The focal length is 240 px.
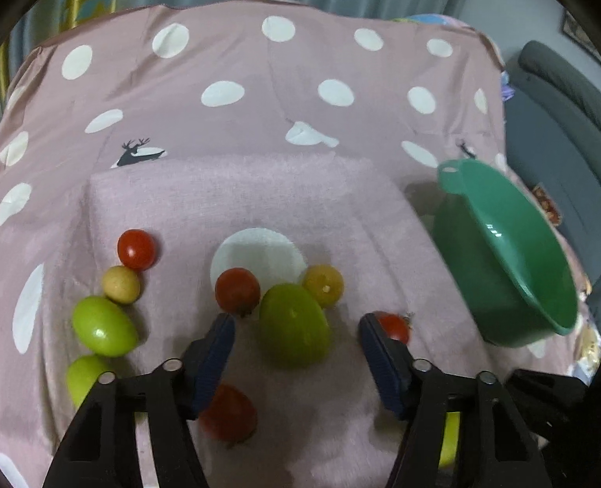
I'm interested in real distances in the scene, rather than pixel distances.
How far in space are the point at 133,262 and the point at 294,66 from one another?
0.414m

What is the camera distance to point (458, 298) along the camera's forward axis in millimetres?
144

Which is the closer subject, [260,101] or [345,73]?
[260,101]

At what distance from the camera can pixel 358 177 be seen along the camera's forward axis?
215mm

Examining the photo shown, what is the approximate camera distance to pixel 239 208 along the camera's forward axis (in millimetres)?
185

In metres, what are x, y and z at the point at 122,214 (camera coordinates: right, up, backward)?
(-0.141, 0.025, -0.153)

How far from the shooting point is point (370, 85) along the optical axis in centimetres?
39.3

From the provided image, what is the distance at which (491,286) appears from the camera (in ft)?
0.422

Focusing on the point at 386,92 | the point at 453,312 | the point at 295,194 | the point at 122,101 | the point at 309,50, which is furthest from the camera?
the point at 386,92

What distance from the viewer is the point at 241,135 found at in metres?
0.262

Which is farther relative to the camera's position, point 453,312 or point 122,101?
point 122,101

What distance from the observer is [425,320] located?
14.5cm

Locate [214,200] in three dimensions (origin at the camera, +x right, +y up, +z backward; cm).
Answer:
(-6.7, 3.4, -18.0)

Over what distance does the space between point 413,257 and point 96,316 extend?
0.696 ft

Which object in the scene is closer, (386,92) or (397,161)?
(397,161)

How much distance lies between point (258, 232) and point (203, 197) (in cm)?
5.3

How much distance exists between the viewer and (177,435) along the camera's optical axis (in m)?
0.041

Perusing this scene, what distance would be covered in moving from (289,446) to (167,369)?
8.7cm

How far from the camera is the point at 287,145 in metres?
0.241

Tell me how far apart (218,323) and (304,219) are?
4.52 inches

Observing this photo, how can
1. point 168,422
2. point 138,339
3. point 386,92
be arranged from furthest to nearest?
point 386,92, point 138,339, point 168,422

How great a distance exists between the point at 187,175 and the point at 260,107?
20.1 centimetres

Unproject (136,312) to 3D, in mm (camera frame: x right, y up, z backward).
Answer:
(-106, -44, -127)
